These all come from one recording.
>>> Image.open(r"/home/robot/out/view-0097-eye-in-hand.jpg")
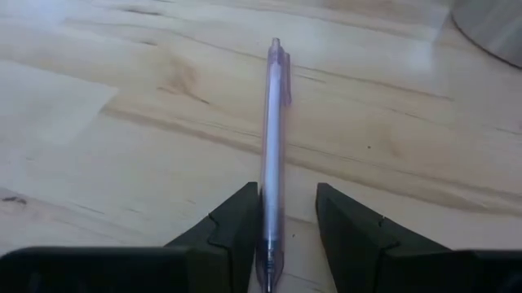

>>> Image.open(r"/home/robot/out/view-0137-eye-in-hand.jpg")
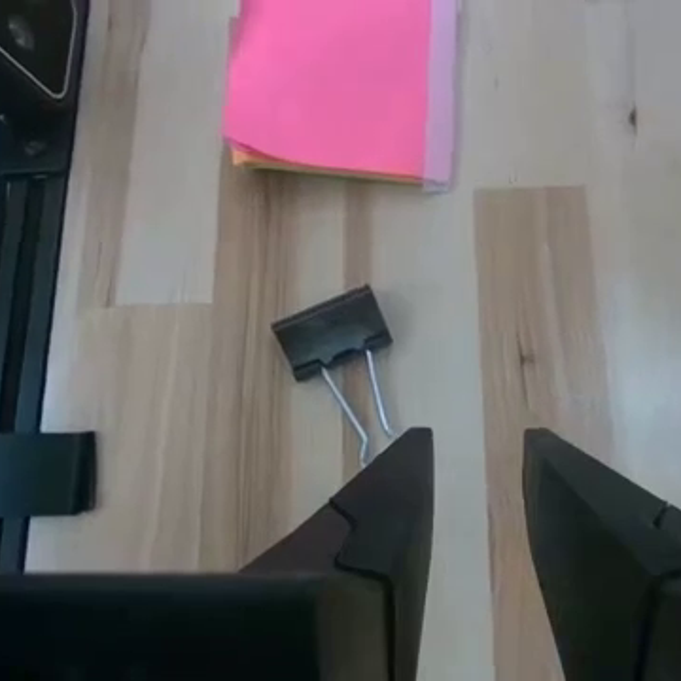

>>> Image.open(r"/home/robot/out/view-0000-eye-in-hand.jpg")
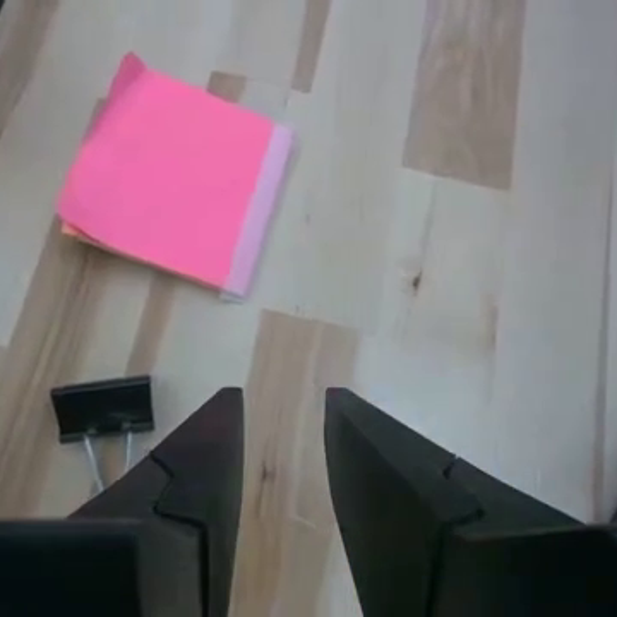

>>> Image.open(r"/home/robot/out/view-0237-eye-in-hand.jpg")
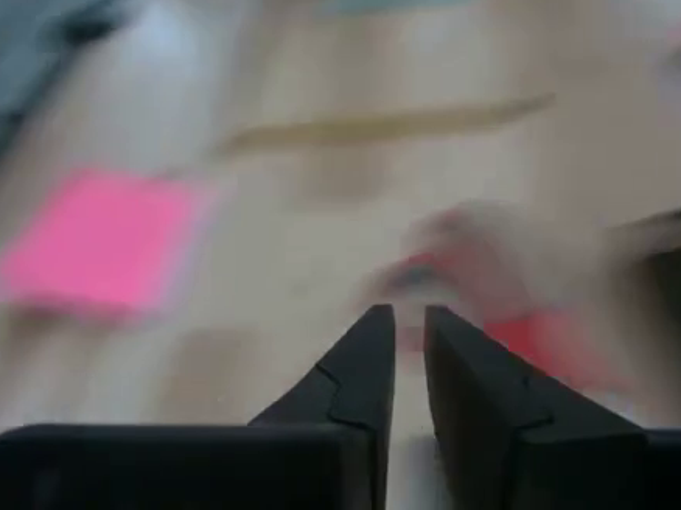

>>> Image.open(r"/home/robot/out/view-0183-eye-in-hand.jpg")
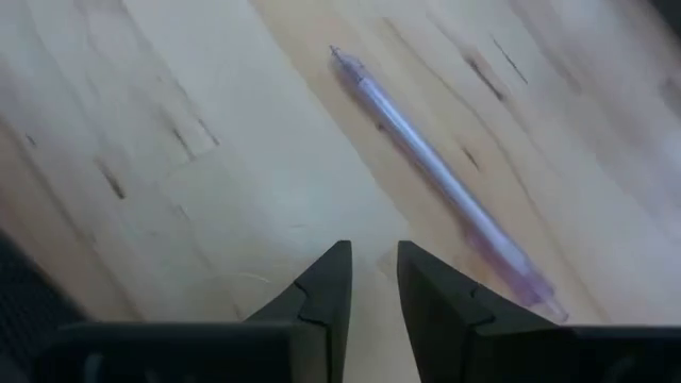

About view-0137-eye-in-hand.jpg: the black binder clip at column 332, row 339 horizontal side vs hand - Left.
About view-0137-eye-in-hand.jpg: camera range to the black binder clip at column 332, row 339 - 19.0 centimeters.
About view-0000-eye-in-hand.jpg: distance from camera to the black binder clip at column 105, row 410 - 18.9 centimeters.
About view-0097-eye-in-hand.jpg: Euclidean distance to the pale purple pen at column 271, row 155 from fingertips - 1.7 centimeters.
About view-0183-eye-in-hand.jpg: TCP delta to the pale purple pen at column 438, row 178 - 3.0 centimeters to the right / 1.0 centimeters up / 4.5 centimeters forward.
